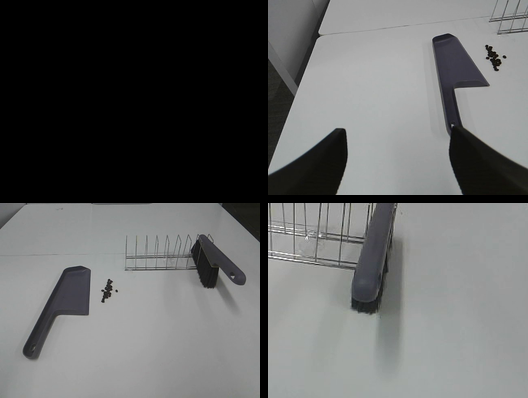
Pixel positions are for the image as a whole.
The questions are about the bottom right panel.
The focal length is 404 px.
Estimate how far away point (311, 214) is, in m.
0.771
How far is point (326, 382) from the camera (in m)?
0.471
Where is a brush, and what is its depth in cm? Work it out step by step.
Location: (371, 251)
Edges: (361, 249), (387, 254)
Size in the image = sqrt((387 - 361)**2 + (254 - 249)**2) = 26 px
Real size ~ 3.7 cm
Depth = focal length * real size / size in the image = 404 * 3.7 / 26 = 57.5 cm
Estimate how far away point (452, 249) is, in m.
0.718
